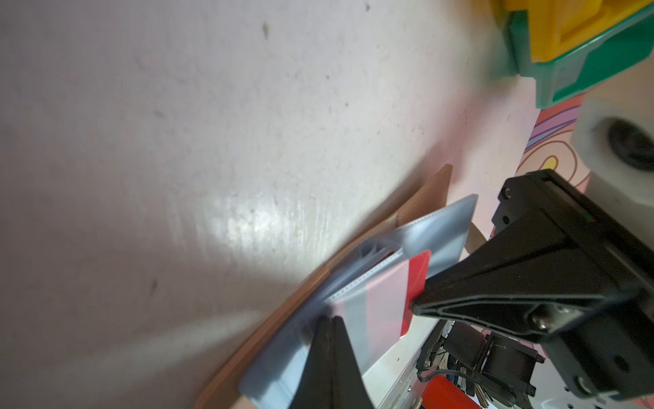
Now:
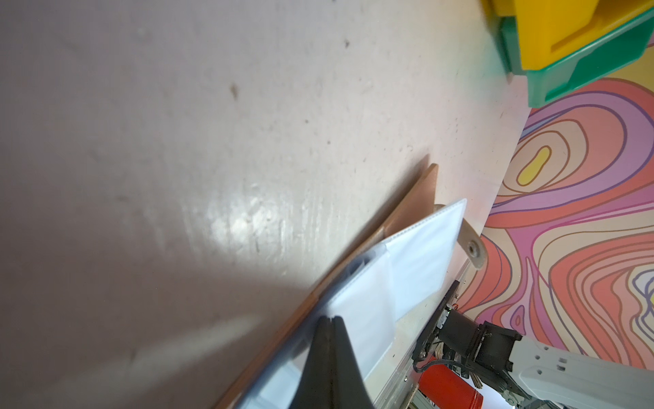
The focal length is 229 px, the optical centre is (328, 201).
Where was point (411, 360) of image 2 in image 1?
[416, 369]
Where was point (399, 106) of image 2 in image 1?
[412, 84]
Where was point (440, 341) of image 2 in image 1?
[445, 351]
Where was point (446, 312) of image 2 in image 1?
[451, 321]
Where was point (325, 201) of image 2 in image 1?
[339, 169]
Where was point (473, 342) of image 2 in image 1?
[480, 352]
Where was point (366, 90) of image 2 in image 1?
[382, 59]
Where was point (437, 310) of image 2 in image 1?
[442, 320]
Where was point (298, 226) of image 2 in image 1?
[312, 190]
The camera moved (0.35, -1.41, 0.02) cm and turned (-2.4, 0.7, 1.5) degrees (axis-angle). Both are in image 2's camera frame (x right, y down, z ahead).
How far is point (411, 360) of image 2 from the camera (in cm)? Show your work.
In image 1: (416, 369)
Lens distortion: small, but non-square pixels can throw off triangulation
Depth ≈ 41.5 cm
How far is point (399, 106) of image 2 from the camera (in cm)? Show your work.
In image 1: (412, 84)
Lens distortion: small, but non-square pixels can throw off triangulation
Depth ≈ 9.2 cm
